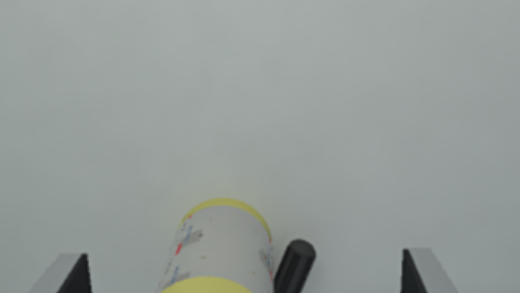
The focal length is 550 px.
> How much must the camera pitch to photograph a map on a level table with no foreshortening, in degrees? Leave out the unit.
14
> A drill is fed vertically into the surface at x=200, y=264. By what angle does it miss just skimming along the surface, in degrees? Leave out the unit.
0
